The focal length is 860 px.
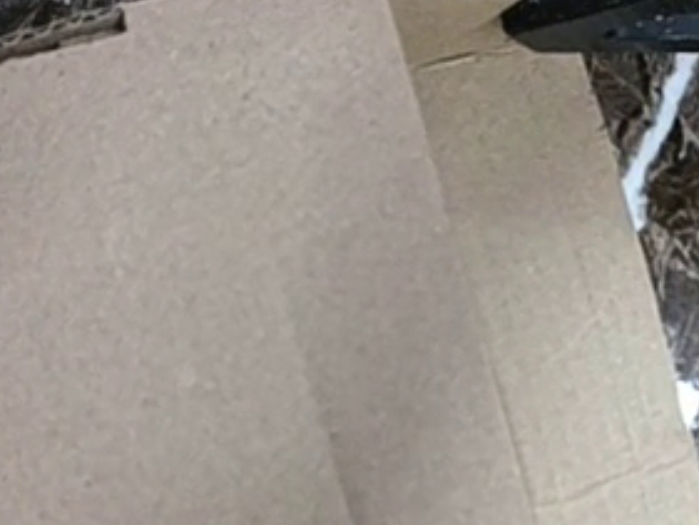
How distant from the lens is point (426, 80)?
0.14 meters

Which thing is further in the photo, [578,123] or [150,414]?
[578,123]

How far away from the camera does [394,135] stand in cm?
9.6

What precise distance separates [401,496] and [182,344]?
1.16 inches

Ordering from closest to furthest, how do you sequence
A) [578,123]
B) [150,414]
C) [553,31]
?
[150,414], [553,31], [578,123]

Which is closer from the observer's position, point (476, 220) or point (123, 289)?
point (123, 289)

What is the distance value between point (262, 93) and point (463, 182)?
57mm

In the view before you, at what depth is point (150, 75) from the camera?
0.299ft

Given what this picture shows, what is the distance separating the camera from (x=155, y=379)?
0.292 ft

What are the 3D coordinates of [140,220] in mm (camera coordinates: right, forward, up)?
(-22, 90, 5)

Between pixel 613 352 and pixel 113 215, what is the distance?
0.09 m

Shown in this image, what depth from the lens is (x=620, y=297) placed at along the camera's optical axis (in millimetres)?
147

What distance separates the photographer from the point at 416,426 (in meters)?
0.09

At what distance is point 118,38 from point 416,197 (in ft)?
0.12

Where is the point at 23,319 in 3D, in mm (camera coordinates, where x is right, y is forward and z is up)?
(-35, 87, -6)

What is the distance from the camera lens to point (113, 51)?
0.09 meters

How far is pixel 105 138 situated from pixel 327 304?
30mm

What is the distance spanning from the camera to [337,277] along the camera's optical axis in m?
0.09

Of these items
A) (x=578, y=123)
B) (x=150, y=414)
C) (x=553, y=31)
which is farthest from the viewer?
(x=578, y=123)

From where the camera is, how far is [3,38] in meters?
0.14

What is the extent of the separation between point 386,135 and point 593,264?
66 mm

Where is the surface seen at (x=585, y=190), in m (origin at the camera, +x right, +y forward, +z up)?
(0.042, 0.147, 0.013)
